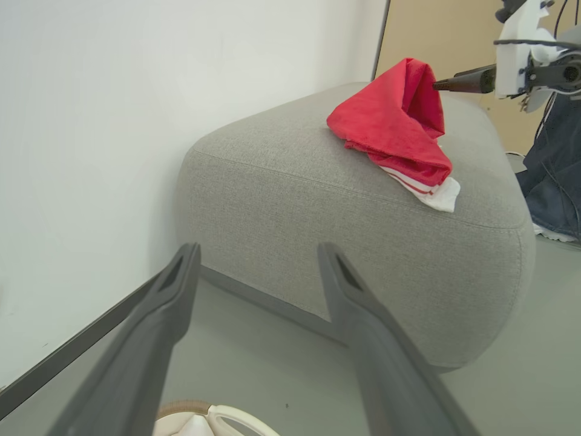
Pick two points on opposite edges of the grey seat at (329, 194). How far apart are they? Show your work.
Real size ≈ 51.9 cm
Edge pixels: (189, 149), (535, 260)
Size in pixels = √((535 - 189)² + (260 - 149)²) = 363 px
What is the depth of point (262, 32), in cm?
65.9
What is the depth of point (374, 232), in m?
0.38
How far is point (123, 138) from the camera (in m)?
0.46
